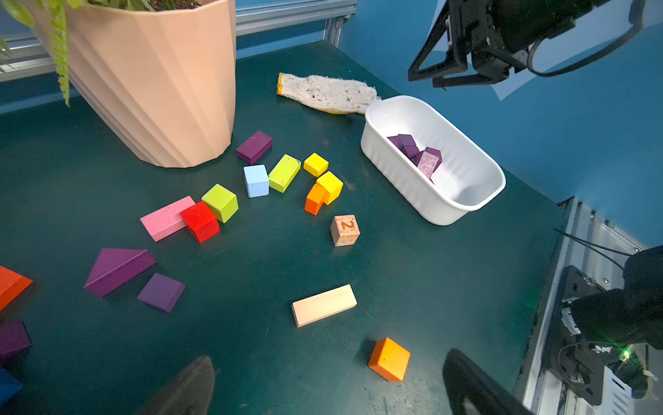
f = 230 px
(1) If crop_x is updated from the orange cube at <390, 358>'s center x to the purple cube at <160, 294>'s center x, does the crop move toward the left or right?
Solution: left
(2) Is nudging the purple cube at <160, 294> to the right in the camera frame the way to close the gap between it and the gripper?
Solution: yes
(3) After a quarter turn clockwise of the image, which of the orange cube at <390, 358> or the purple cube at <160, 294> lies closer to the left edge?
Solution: the orange cube
